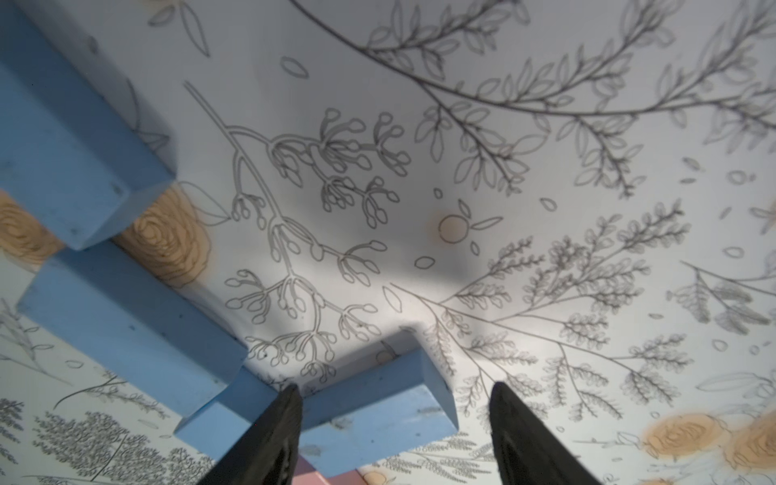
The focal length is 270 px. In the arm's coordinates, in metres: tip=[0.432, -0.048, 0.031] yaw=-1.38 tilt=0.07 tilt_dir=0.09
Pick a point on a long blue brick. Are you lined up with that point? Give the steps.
Long blue brick: at (386, 411)
Going straight down, the gripper lands at: (392, 395)
Error right in the image ≈ -0.002 m
Error up in the image ≈ -0.006 m
Image right, in the arm's axes = (cos(yaw), sin(yaw)) = (cos(-1.38), sin(-1.38)) = (0.190, -0.982)
Image up, in the arm's axes = (-sin(yaw), cos(yaw)) = (0.982, 0.190)
Move = error right × image right + error up × image up = -0.002 × (0.190, -0.982) + (-0.006) × (0.982, 0.190) = (-0.006, 0.001) m
New position = tip + move = (0.432, -0.048) + (-0.006, 0.001) = (0.426, -0.047) m
Length of the move = √((-0.006)² + 0.001²) = 0.006 m
Lined up (within 0.02 m)? 0.006 < 0.02, so yes
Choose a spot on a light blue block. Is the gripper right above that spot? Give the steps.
Light blue block: at (222, 421)
Going straight down, the gripper lands at: (392, 395)
Error right in the image ≈ -0.063 m
Error up in the image ≈ -0.013 m
Image right, in the arm's axes = (cos(yaw), sin(yaw)) = (cos(-1.38), sin(-1.38)) = (0.190, -0.982)
Image up, in the arm's axes = (-sin(yaw), cos(yaw)) = (0.982, 0.190)
Move = error right × image right + error up × image up = -0.063 × (0.190, -0.982) + (-0.013) × (0.982, 0.190) = (-0.025, 0.059) m
New position = tip + move = (0.432, -0.048) + (-0.025, 0.059) = (0.407, 0.011) m
Length of the move = √((-0.025)² + 0.059²) = 0.064 m
Lined up (within 0.02 m)? 0.064 ≥ 0.02, so no
